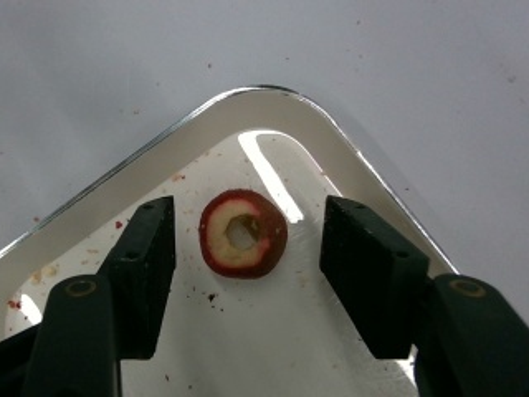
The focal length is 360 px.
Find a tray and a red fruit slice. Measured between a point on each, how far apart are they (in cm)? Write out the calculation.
Tray: pixel (260, 338), depth ≈ 12.3 cm
Red fruit slice: pixel (243, 234), depth ≈ 11.3 cm
Offset across the image ≈ 3.7 cm
Depth offset = 12.3 - 11.3 = 1.0 cm
Distance = √(offset across the image² + depth offset²) = √(3.7² + 1.0²) = 3.8 cm
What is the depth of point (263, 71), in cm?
14.0
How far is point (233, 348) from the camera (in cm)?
12.3
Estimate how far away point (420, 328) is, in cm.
6.6
